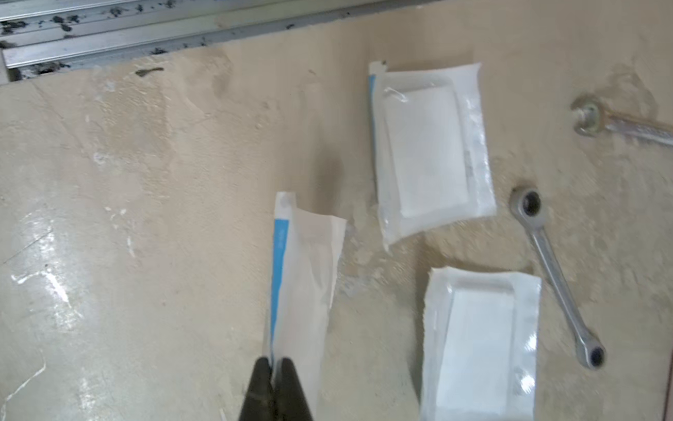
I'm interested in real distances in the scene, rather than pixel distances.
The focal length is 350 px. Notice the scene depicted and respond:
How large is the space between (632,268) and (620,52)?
0.158 m

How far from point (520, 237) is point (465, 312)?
6.8 centimetres

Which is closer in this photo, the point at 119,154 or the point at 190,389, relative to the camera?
the point at 119,154

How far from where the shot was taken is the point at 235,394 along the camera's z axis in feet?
0.666

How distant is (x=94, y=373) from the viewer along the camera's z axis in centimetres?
17.3

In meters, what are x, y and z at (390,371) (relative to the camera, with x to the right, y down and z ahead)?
(0.032, 0.096, 0.240)

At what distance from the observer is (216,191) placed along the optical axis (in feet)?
0.626

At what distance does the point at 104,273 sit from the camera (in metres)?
0.171

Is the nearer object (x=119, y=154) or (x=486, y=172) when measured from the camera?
(x=119, y=154)

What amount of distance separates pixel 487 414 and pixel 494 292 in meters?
0.076

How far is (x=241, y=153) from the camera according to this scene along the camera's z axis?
195 mm

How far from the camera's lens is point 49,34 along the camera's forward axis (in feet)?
0.546

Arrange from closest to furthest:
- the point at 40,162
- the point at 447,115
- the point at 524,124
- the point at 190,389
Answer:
the point at 40,162 < the point at 190,389 < the point at 447,115 < the point at 524,124

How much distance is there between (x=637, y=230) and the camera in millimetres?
322

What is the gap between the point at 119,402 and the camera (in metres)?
0.179

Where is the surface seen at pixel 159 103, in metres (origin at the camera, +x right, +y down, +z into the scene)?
(-0.099, -0.056, 0.176)

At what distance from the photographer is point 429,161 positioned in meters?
0.238

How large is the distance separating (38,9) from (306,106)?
168 mm

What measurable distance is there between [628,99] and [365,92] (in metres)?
0.224

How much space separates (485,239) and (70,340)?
0.264 meters

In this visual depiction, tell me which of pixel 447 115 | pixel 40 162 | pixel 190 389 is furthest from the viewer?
pixel 447 115

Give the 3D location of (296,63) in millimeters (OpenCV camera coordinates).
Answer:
(-25, -84, 204)
